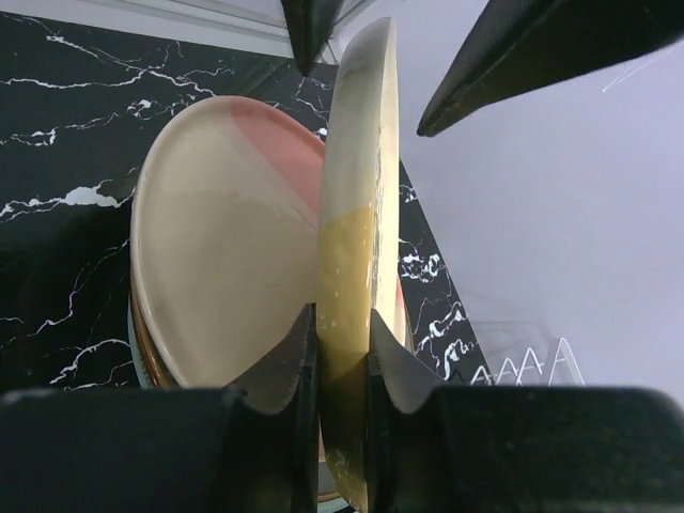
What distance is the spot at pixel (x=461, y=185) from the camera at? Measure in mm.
527 mm
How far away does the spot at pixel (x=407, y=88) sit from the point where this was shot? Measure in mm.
528 mm
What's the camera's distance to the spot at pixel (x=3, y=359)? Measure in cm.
18.5 cm
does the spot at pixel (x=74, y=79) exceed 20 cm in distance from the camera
yes
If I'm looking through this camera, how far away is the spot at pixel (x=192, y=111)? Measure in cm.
21.1 cm
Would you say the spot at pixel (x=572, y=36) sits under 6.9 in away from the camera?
yes
